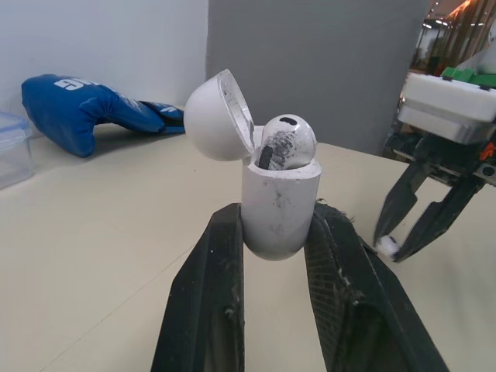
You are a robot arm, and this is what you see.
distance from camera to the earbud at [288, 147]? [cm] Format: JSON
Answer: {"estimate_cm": 7.4}
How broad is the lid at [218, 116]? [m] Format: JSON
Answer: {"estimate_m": 0.017}
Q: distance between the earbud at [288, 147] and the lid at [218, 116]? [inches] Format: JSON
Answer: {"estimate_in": 0.7}
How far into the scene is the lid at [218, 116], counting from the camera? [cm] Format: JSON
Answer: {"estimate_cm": 7.2}
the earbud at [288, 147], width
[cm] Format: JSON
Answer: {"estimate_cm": 1.3}
